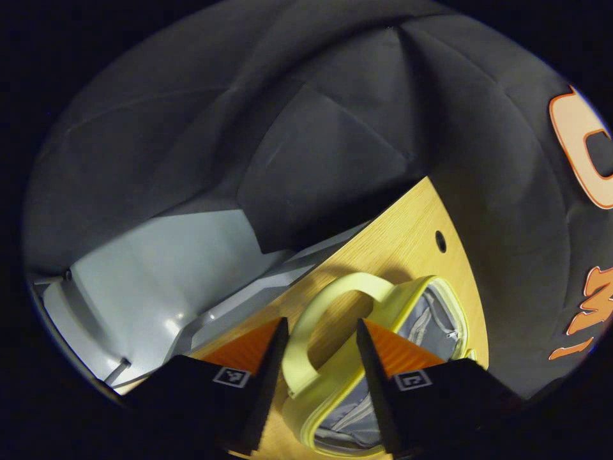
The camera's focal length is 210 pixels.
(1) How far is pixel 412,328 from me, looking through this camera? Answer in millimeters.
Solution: About 205 millimeters from the camera.
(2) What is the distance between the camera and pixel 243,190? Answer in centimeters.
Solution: 72.6 centimeters, roughly.
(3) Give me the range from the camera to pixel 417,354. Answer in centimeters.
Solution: Approximately 7.7 centimeters.
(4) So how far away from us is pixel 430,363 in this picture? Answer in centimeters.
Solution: It's about 6.6 centimeters away.
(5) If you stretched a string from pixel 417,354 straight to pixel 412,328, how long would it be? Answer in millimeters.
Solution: About 162 millimeters apart.
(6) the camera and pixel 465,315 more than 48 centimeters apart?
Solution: no
